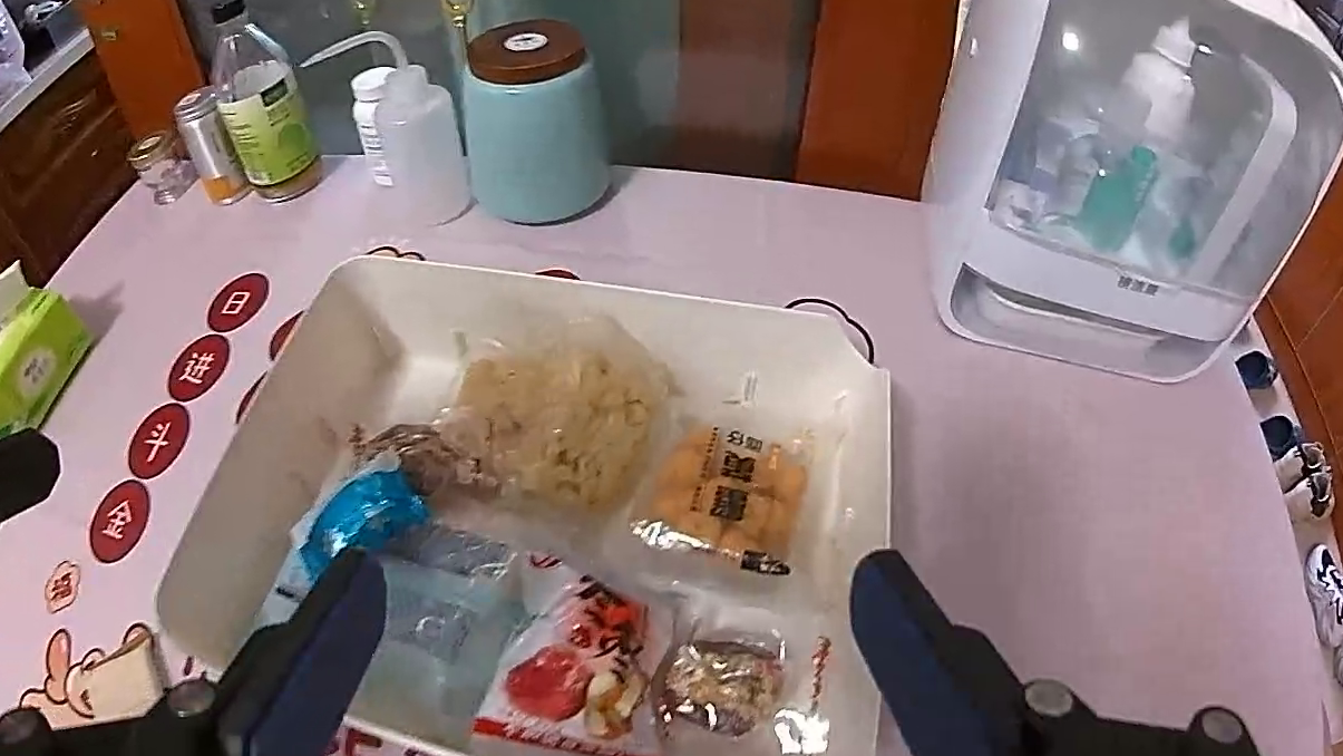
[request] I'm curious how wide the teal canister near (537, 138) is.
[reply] approximately 10.2 centimeters
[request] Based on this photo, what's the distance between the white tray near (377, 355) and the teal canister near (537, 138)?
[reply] approximately 18.8 centimeters
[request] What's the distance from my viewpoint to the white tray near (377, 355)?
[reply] approximately 42.0 centimeters
